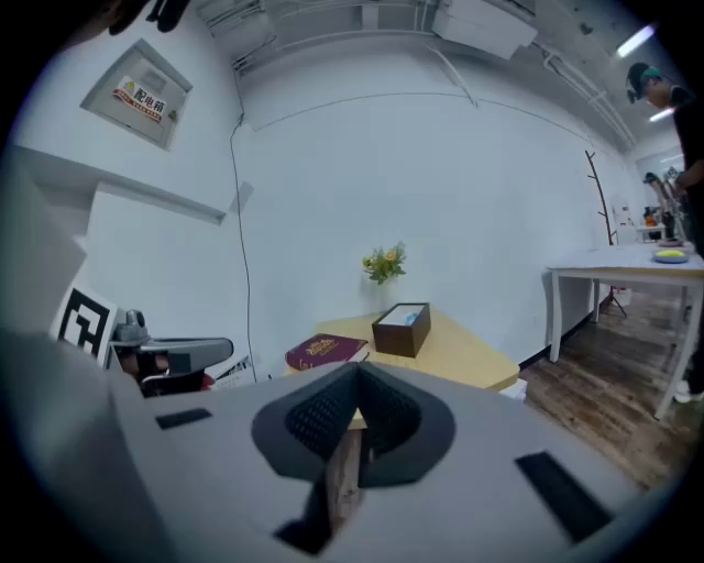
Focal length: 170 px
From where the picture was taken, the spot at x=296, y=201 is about 85.5 centimetres away.
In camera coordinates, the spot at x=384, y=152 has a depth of 80.7 centimetres.
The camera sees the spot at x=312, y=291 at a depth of 86.6 centimetres.
